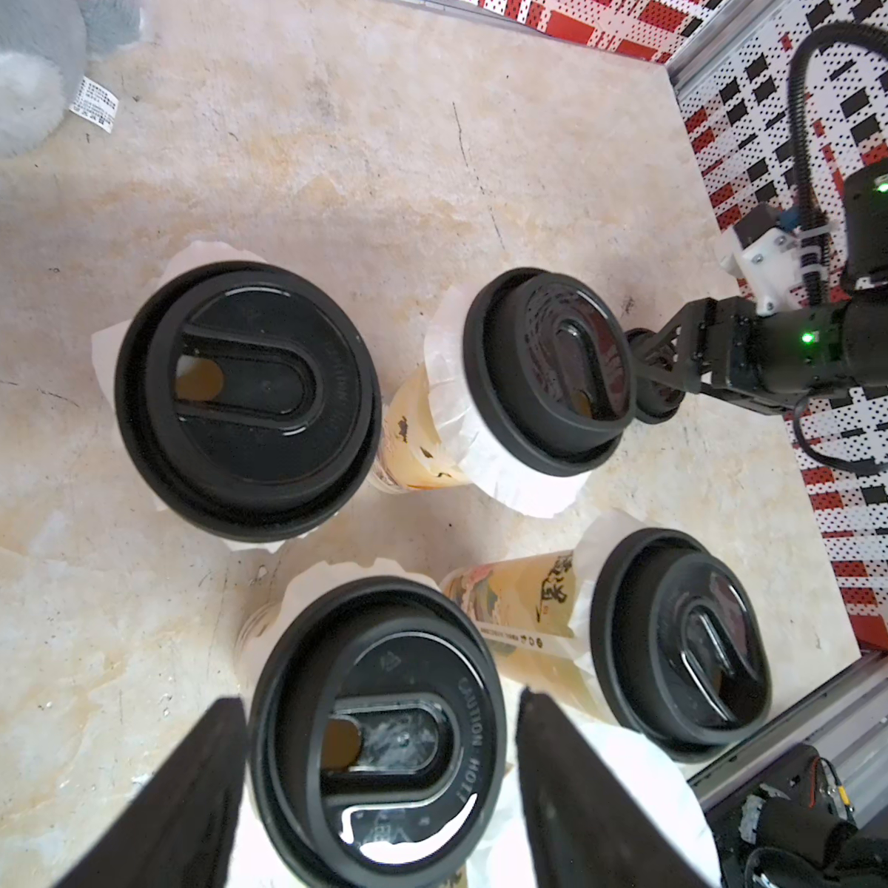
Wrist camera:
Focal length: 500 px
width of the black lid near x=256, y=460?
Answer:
Around 88 millimeters, I'd say.
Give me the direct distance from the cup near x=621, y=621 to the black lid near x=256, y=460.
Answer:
roughly 161 millimeters
